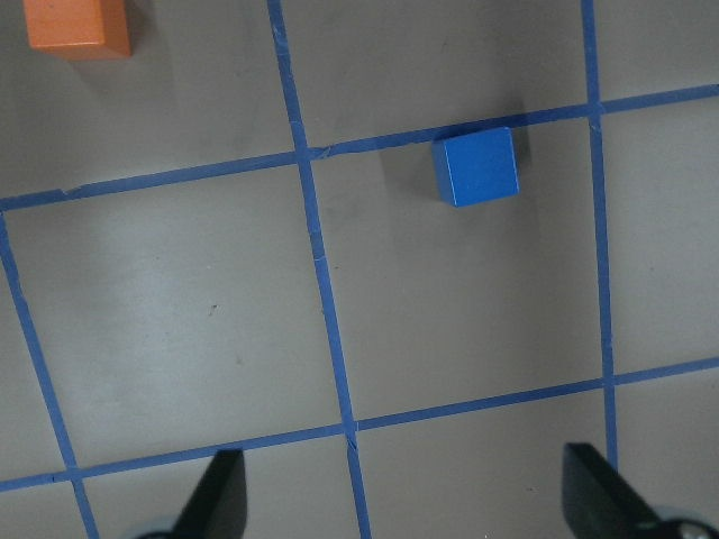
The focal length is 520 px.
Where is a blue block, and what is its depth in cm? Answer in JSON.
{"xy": [475, 165], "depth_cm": 37.7}
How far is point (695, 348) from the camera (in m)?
0.473
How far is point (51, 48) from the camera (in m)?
0.348
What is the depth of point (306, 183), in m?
0.420
